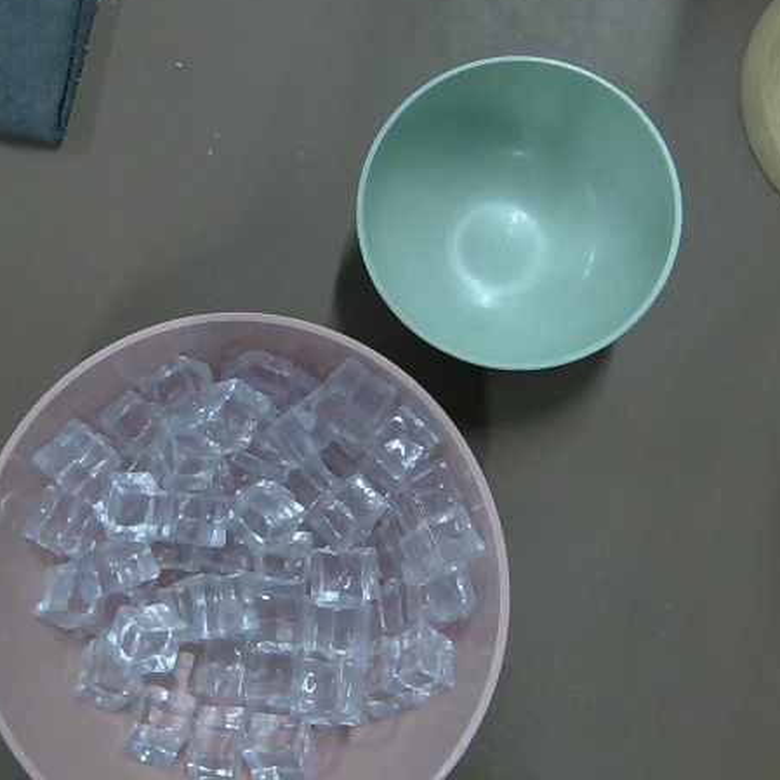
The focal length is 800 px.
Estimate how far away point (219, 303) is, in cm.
40.0
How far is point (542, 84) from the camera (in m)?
0.351
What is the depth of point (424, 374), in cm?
38.9
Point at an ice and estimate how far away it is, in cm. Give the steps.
Location: (278, 753)
Endpoints: (245, 746), (313, 746)
Span in the image = 313 - 245 = 68 px
Physical span ≈ 2.8 cm
Distance = focal length · physical span / span in the image = 800 · 2.8 / 68 = 32.9 cm
